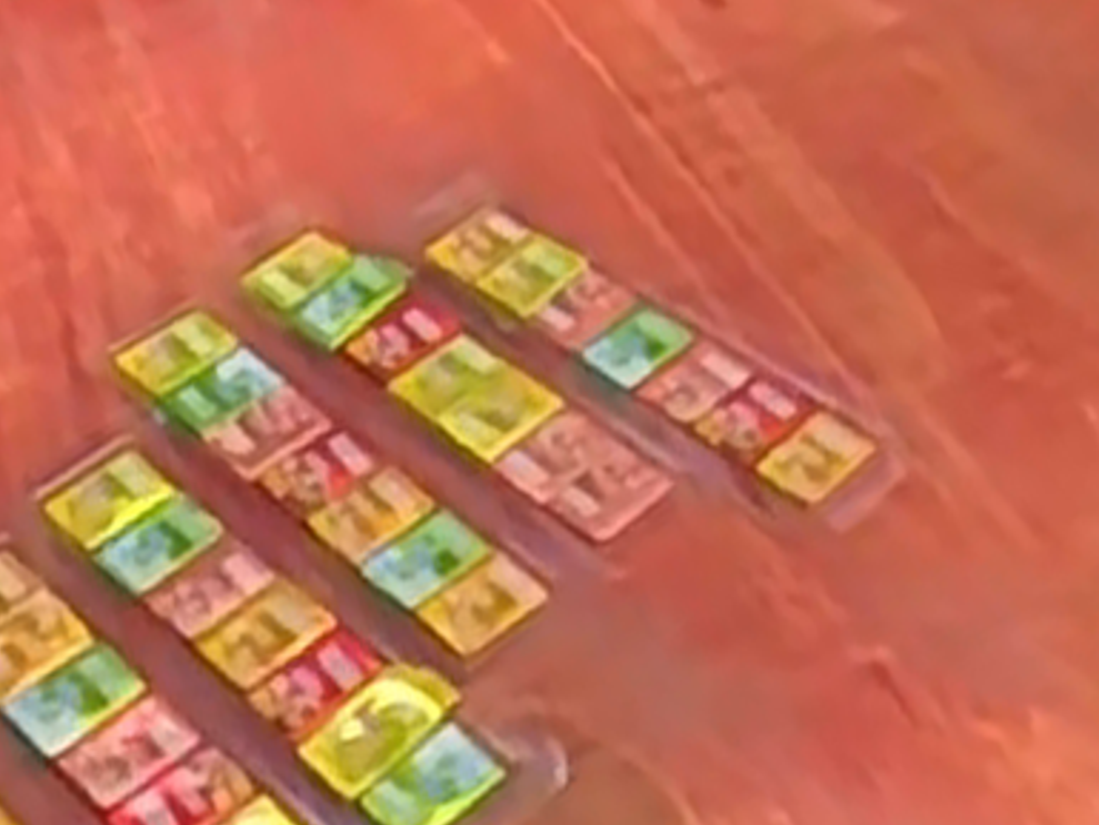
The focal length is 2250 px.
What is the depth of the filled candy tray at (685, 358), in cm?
52.8
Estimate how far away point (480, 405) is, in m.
0.52
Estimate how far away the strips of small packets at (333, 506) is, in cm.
49.6
